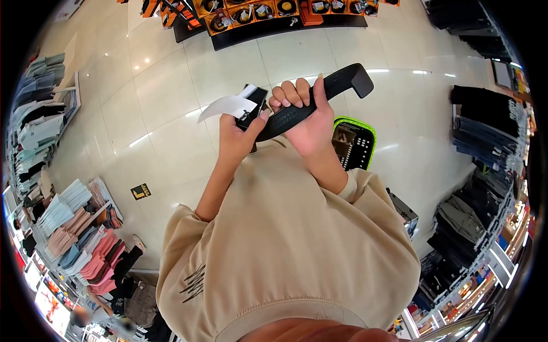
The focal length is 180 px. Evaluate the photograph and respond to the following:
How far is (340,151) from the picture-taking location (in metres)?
1.412

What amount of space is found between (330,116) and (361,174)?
20.5 cm

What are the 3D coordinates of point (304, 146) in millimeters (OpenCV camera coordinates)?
(55, -47, 291)

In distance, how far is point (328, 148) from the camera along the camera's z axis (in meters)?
0.288

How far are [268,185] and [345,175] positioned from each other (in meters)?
0.165

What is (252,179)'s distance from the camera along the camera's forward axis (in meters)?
0.375

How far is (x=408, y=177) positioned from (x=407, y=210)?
34.44 inches

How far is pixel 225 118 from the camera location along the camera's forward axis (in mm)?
273

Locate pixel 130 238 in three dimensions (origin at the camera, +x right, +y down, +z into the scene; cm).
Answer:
(-203.8, 91.8, 181.9)

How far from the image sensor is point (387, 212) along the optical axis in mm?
274

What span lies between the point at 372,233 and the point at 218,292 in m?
0.236

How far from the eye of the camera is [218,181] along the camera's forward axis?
31.5 cm

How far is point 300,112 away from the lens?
0.866 ft

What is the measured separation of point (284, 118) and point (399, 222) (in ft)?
0.909

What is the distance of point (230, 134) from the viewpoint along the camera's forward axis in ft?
0.903

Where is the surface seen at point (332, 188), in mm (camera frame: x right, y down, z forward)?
(127, 29, 352)

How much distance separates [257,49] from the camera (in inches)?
44.22
